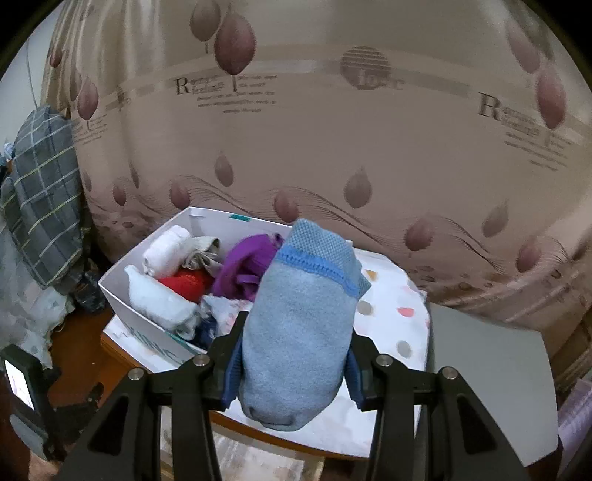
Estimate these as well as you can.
What is the depth value of the spot at [252, 147]?
0.415 m.

So how far is the spot at [252, 147] from the spot at [208, 214]?
0.163 m.

Tell me how far into the scene the spot at [399, 127] sits, measured from the camera.
0.301 m.

closer to camera: the spot at [252, 160] or the spot at [310, 301]?
The spot at [310, 301].

Please report the distance between the lens and the spot at [151, 325].
0.193 m.

What is the distance between the camera and the spot at [208, 214]?
0.380 m.

How far into the scene is the spot at [422, 185], counting from the camera?
0.347 m.

